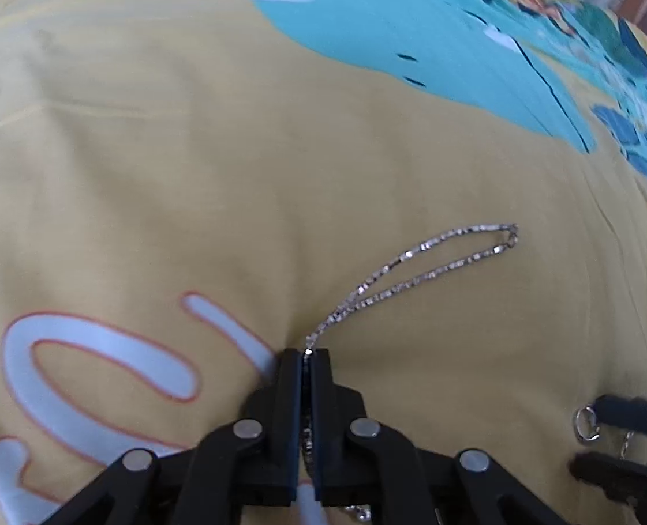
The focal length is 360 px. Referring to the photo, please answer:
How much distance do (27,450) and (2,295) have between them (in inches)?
2.16

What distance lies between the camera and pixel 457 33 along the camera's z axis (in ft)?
0.876

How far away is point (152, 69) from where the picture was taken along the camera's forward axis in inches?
5.98

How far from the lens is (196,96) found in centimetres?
14.8

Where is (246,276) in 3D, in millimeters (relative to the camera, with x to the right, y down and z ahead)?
(-25, 5, 114)

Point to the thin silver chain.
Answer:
(432,262)

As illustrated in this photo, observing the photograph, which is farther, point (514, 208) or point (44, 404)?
point (514, 208)

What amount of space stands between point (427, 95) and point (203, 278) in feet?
0.552

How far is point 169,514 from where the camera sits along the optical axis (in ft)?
0.193

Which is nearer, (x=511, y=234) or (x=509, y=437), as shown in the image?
(x=509, y=437)

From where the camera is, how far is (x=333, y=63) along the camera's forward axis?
7.31 inches

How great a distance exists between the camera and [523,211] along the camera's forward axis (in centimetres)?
16.3

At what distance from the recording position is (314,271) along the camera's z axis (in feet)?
0.401

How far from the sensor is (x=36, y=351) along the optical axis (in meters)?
0.083

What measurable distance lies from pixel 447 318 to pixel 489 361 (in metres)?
0.025

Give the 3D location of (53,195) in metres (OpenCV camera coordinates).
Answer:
(-0.104, -0.027, 0.106)

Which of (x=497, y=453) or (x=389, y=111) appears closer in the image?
(x=497, y=453)

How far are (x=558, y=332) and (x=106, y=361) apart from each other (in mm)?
182
